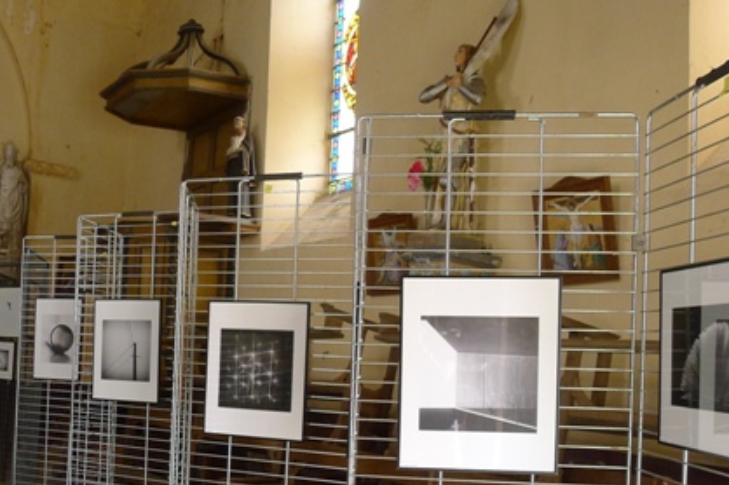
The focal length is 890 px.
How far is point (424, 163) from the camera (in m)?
5.84
